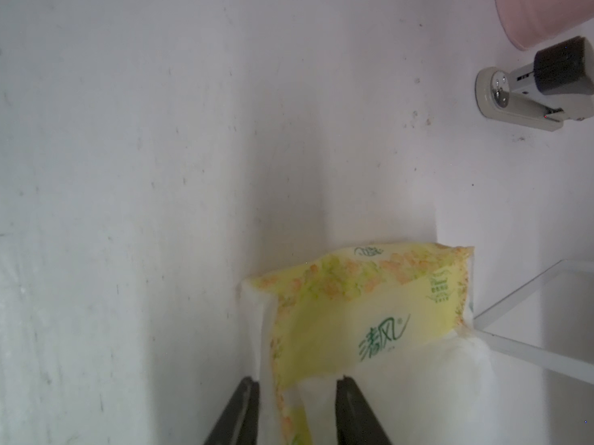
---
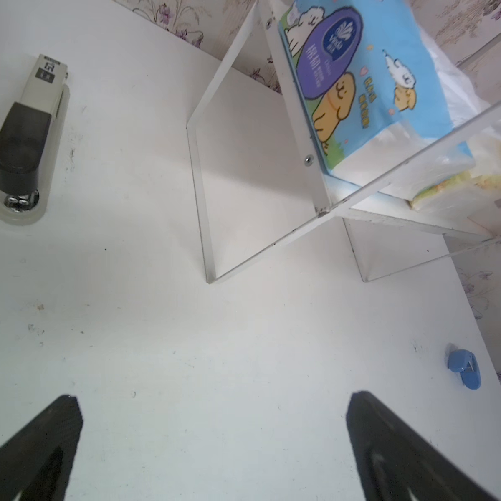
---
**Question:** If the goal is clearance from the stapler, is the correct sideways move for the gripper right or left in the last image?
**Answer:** right

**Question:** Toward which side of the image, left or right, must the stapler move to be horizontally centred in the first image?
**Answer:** left

